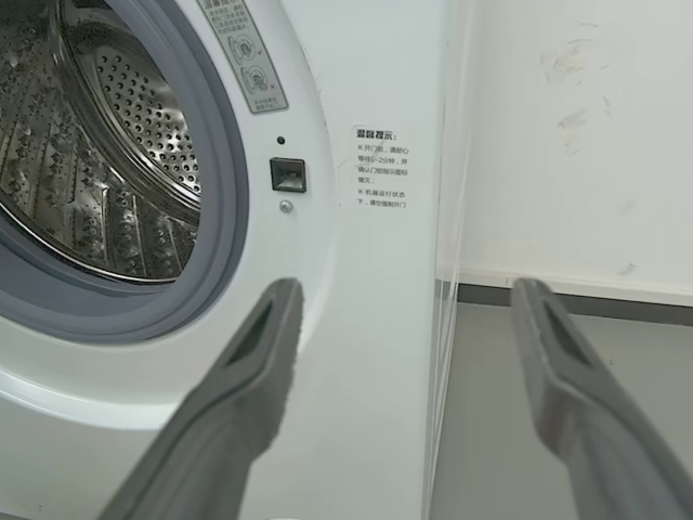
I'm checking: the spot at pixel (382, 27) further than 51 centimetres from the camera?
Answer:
no
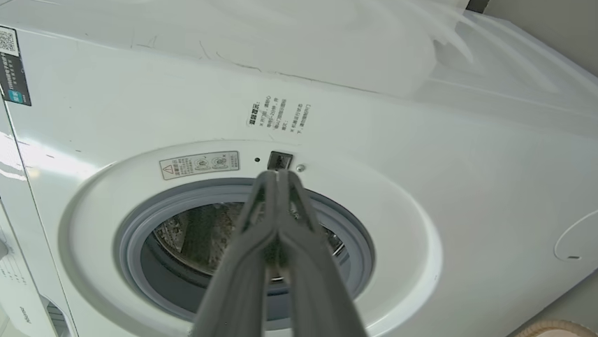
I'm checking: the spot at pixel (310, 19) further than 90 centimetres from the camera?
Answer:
no
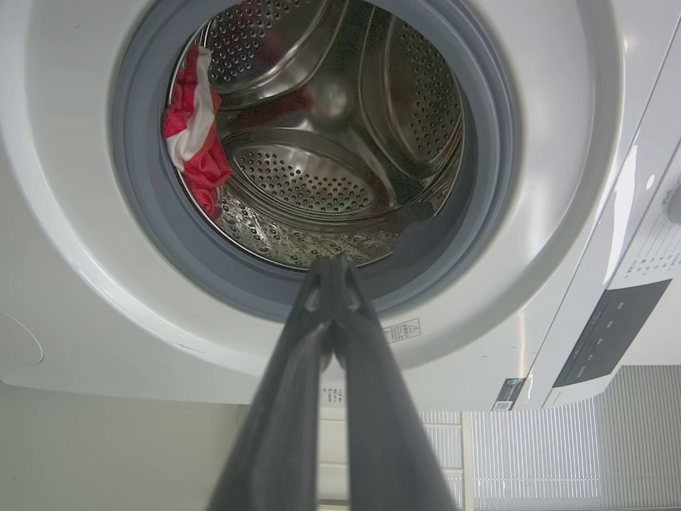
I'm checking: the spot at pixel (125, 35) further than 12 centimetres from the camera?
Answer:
yes
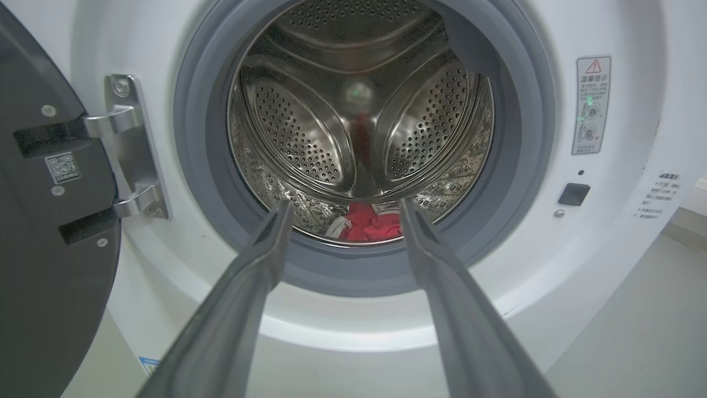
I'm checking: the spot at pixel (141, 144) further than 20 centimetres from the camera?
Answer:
yes
